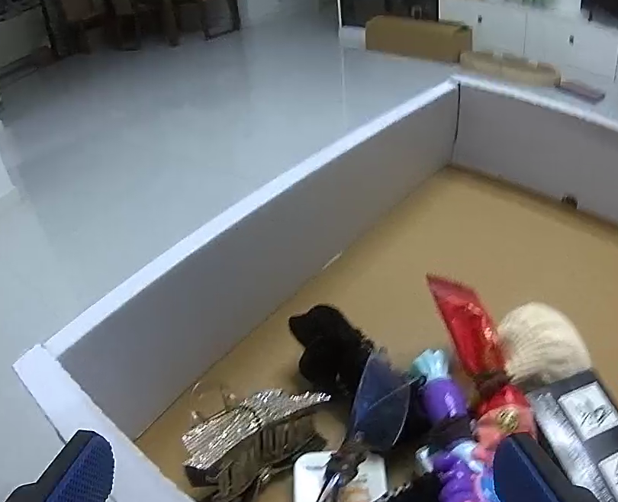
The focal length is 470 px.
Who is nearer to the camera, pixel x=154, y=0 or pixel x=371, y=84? Pixel x=371, y=84, by the look of it.
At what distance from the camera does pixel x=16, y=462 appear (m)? 0.69 meters, roughly.
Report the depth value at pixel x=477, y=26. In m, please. 2.64 meters.
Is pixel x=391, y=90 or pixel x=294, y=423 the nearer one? Pixel x=294, y=423 is closer to the camera.
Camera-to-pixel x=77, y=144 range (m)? About 1.95 meters.
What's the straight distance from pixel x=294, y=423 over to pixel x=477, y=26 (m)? Close to 3.08 meters.
